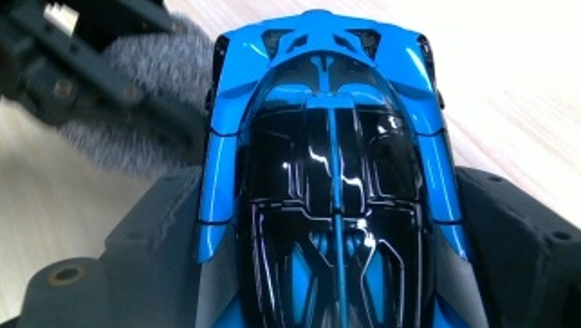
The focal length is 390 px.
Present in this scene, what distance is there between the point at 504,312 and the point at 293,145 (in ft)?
0.16

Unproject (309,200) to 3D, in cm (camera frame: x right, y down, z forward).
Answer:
(0.4, 0.7, 7.5)

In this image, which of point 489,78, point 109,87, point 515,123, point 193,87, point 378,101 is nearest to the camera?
point 378,101

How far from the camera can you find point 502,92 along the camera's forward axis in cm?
26.5

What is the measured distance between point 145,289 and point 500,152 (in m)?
0.23

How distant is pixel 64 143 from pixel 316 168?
8.66 inches

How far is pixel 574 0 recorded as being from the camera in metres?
0.32

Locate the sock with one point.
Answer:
(170,63)

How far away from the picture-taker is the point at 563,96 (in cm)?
26.3

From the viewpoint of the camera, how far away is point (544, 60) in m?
0.28

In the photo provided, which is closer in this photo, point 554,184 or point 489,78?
point 554,184

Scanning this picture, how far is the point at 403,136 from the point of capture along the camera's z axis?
8.3 cm

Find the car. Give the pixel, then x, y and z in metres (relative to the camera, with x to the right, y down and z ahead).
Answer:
[334, 188], at (0.008, 0.005, 0.075)

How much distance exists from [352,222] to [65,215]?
0.20 m

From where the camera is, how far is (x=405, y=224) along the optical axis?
0.07 metres

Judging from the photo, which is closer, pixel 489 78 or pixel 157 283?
pixel 157 283

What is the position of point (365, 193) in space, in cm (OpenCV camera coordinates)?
(1.4, 0.6, 7.5)

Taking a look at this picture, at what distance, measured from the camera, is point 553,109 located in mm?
257

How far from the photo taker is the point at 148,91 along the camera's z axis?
153mm
